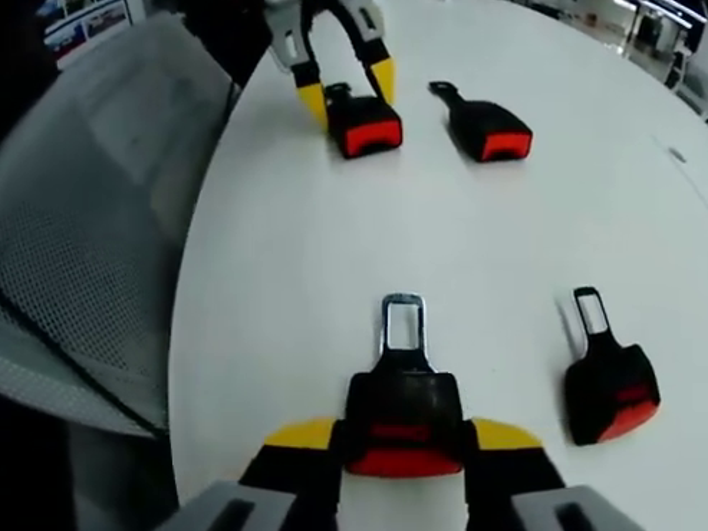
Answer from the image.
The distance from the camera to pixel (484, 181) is 20.5 cm.
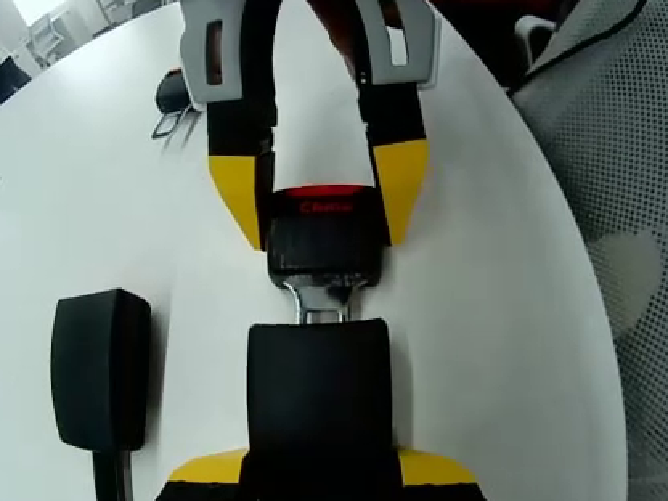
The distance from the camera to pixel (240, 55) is 11.2 cm.
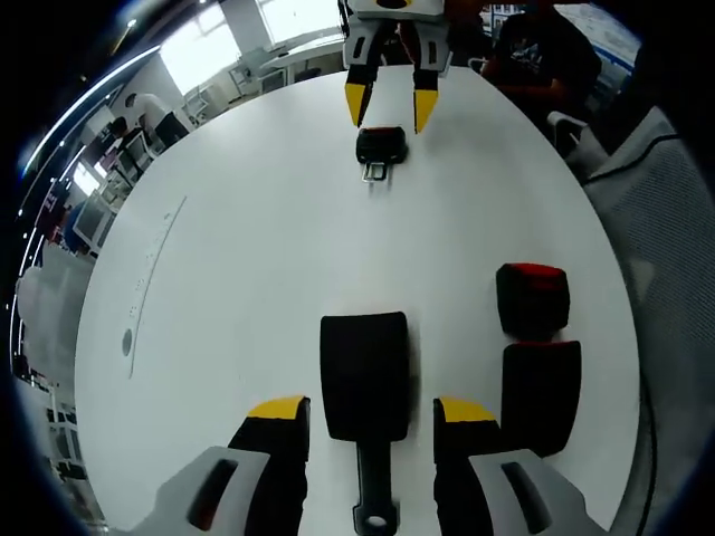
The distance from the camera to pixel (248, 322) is 17.6 cm.
